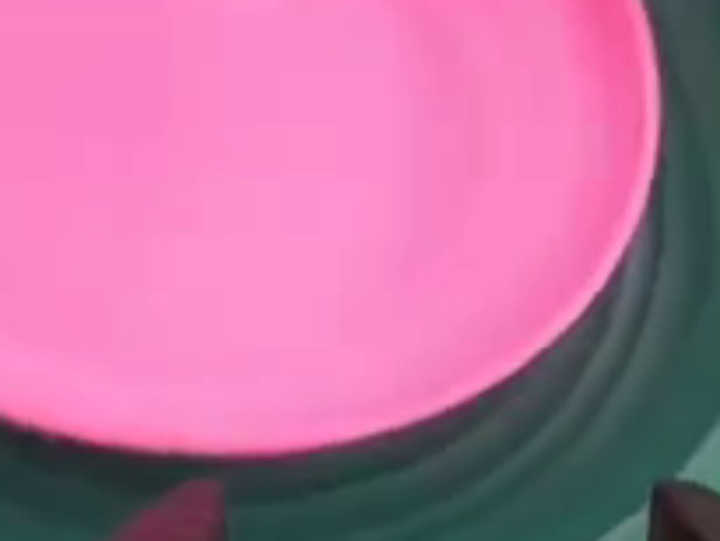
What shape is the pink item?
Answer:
It is round, with a raised rim.
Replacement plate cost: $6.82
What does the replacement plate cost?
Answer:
$6.82
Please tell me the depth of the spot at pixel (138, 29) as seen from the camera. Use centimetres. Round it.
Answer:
26 centimetres
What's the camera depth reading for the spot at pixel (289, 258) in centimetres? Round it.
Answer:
24 centimetres
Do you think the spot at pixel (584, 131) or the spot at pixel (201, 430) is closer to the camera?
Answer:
the spot at pixel (201, 430)
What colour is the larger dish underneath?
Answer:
Dark green.
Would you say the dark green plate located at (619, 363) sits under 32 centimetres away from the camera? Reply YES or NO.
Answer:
YES
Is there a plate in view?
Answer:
Yes, there is.
